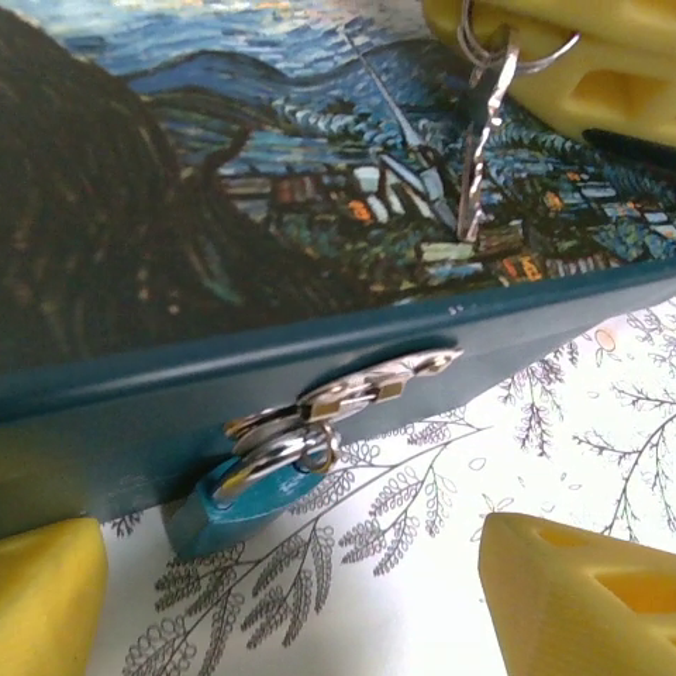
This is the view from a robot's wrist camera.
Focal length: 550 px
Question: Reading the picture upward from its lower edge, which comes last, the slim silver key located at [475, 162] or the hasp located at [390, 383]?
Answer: the slim silver key

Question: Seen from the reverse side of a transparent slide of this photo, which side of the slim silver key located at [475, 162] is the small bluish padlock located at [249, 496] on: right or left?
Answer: right

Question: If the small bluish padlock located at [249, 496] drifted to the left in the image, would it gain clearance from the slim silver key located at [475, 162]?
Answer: yes

